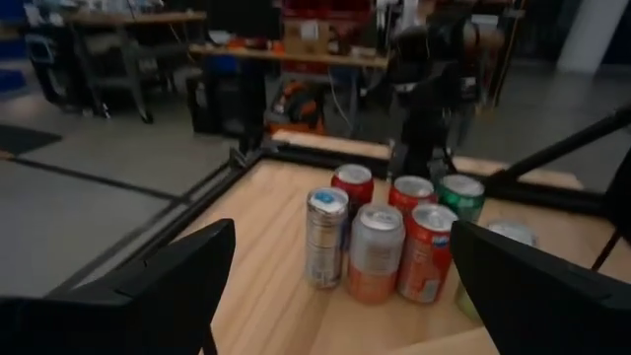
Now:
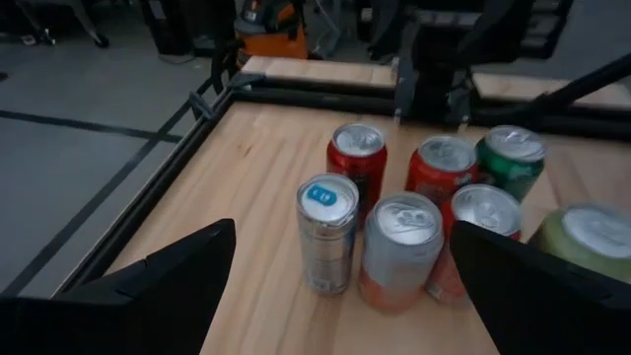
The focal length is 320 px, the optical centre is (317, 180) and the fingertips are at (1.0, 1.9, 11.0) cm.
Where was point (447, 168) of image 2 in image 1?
[413, 194]
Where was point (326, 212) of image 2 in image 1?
[326, 207]
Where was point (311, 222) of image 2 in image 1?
[315, 211]
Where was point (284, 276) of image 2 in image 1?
[289, 274]
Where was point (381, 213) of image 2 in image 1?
[363, 214]
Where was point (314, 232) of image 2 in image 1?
[316, 219]
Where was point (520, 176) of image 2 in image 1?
[465, 206]
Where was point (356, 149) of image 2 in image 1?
[351, 179]
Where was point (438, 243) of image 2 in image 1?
[400, 233]
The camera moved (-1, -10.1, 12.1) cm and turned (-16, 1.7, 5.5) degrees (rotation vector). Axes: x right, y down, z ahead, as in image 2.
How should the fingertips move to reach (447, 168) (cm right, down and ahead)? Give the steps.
Match in image 1: (413, 194)
Lens distortion: small
Without the rotation = (413, 194) rotated by (16, -1.7, -5.5) degrees = (402, 94)
Disparity in y = 94 - 168 = -74 px
Pixels from centre = 94 - 180 = -86 px
Depth = (focal length × move down - pixels from centre × move ahead) / disparity = (320 × (-10.1) - (-86) × 12.1) / (-74) = (-3232 - (-1040.6)) / (-74) = -2191.4 / (-74) = 29.6 cm
Right of the camera = (x - centre x) × depth / focal length = (447 - 317) × 29.6 / 320 = 12.0 cm
Down from the camera = (y - centre y) × depth / focal length = (168 - 180) × 29.6 / 320 = -1.1 cm
From the fingertips = (right, down, depth) - fingertips = (12.0, -1.1, 29.6) - (1.0, 1.9, 11.0) = (11.0, -3.0, 18.6) cm
Would the fingertips close on that exact spot? no
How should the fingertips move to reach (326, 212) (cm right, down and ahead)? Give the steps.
Match in image 1: (326, 207)
Lens distortion: small
Without the rotation = (326, 207) rotated by (16, -1.7, -5.5) degrees = (315, 116)
Disparity in y = 116 - 212 = -96 px
Pixels from centre = 116 - 180 = -64 px
Depth = (focal length × move down - pixels from centre × move ahead) / disparity = (320 × (-10.1) - (-64) × 12.1) / (-96) = (-3232 - (-774.4)) / (-96) = -2457.6 / (-96) = 25.6 cm
Right of the camera = (x - centre x) × depth / focal length = (326 - 317) × 25.6 / 320 = 0.7 cm
Down from the camera = (y - centre y) × depth / focal length = (212 - 180) × 25.6 / 320 = 2.6 cm
From the fingertips = (right, down, depth) - fingertips = (0.7, 2.6, 25.6) - (1.0, 1.9, 11.0) = (-0.3, 0.7, 14.6) cm
Would the fingertips close on that exact spot? no
